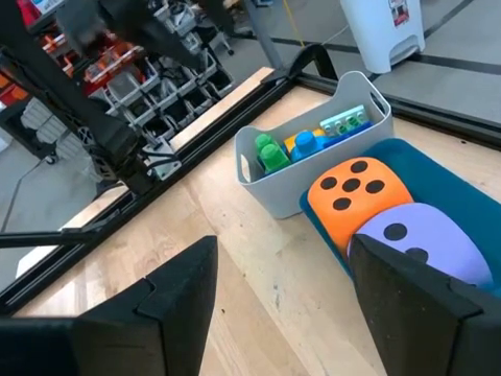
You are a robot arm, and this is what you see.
Operator: Check whether the end effector's approach axis comes within 44mm of the orange die @ (x=358, y=189). Answer yes or no.
Robot: No
Operator: Along the approach axis only, how far from the fingertips to the orange die @ (x=358, y=189), in mm? A rough figure will do.
Robot: 193
